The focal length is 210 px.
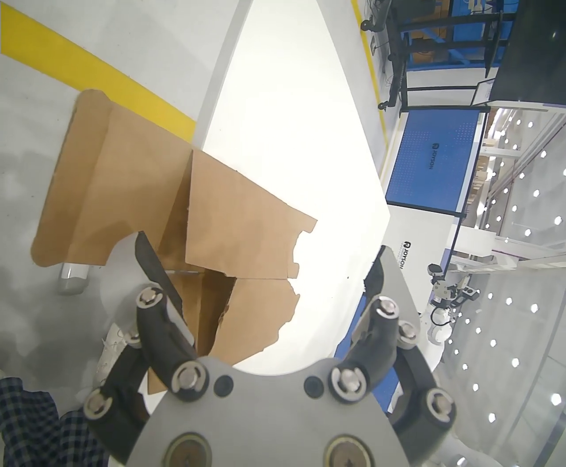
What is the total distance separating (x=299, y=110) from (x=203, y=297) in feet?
0.59

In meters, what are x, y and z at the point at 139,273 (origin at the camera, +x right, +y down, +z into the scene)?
(-0.056, 0.016, 0.088)

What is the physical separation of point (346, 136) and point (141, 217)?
0.29 meters

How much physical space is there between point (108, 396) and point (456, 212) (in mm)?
3673

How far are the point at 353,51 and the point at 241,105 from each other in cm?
203.8

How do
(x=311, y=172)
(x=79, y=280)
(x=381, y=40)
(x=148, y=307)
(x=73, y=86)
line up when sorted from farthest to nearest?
(x=381, y=40)
(x=79, y=280)
(x=73, y=86)
(x=311, y=172)
(x=148, y=307)

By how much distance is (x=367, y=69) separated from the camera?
5.999 ft

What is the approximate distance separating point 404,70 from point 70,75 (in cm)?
299.5

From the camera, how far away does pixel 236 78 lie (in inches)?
5.34

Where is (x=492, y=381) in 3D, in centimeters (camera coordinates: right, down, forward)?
(538.0, 349.1, 453.3)

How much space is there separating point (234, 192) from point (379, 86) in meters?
2.83

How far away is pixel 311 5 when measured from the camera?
170 millimetres

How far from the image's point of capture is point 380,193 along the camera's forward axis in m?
0.62

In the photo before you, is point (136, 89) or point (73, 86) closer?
point (73, 86)

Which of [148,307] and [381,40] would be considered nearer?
[148,307]

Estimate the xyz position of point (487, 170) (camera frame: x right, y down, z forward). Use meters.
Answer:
(3.774, -1.153, 3.412)

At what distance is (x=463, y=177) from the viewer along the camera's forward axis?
2.71 m

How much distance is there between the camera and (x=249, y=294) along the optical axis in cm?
17.7

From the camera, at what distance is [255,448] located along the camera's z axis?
46 mm

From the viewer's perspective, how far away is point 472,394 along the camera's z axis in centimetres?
469.7

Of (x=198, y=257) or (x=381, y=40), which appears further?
(x=381, y=40)

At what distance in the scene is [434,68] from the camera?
236.9 cm

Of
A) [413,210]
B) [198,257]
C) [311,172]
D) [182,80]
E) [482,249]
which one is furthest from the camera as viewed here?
[482,249]
